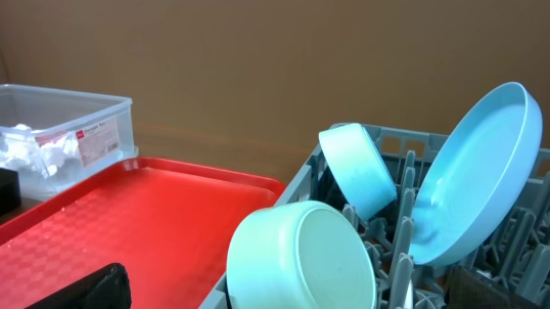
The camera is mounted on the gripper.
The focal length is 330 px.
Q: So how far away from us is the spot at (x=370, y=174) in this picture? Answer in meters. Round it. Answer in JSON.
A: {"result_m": 0.34}
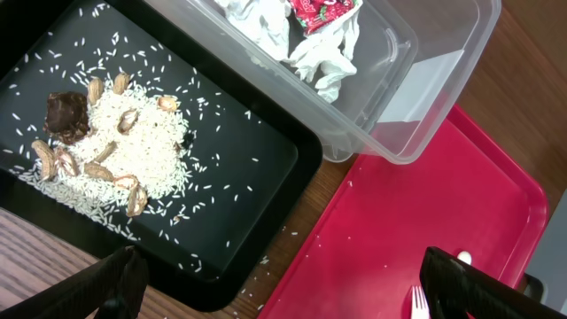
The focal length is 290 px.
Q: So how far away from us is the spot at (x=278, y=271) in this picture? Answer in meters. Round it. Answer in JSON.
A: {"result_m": 0.30}
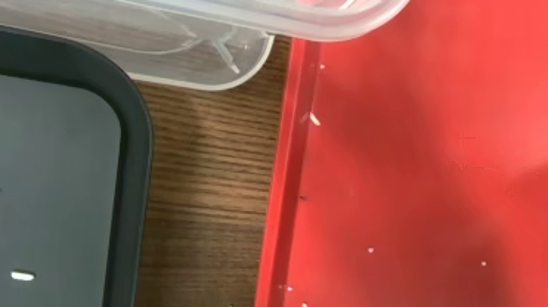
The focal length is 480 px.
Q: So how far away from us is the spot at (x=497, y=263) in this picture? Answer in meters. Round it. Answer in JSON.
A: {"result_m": 0.22}
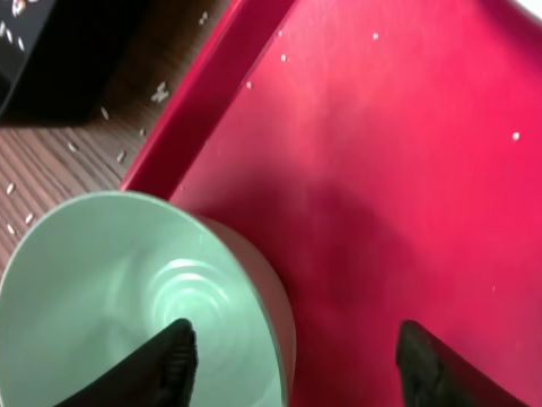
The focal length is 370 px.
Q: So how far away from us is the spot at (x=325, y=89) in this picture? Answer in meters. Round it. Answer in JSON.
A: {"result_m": 0.14}
